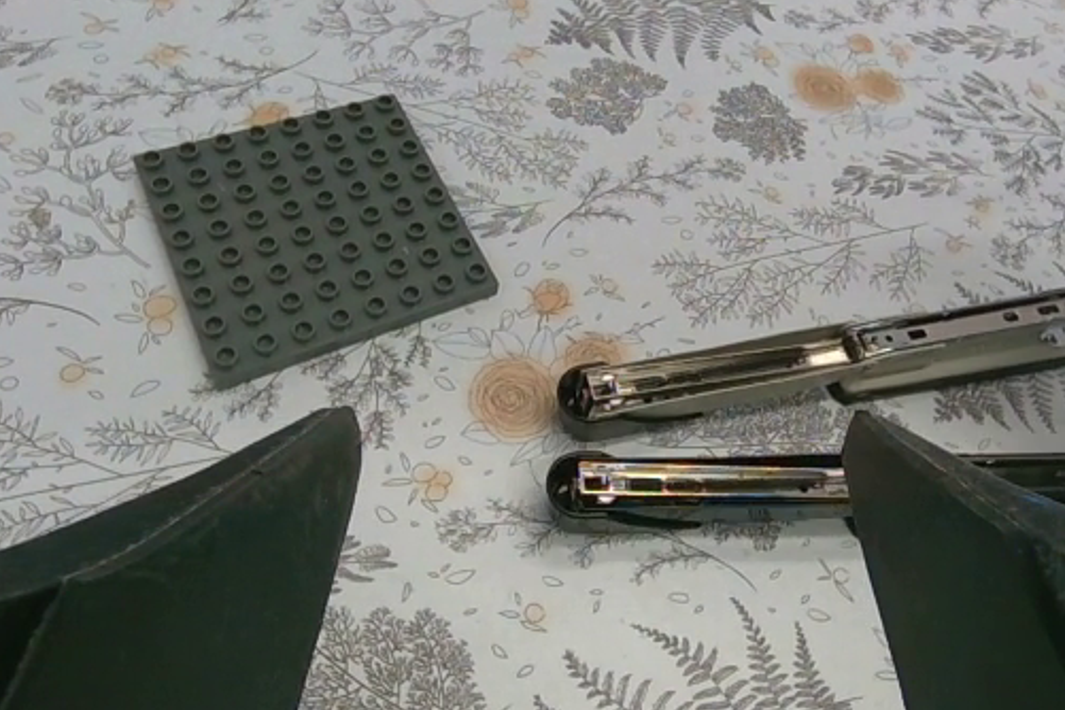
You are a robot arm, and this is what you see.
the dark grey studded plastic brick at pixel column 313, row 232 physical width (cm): 12
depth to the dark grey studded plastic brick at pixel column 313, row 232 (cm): 37
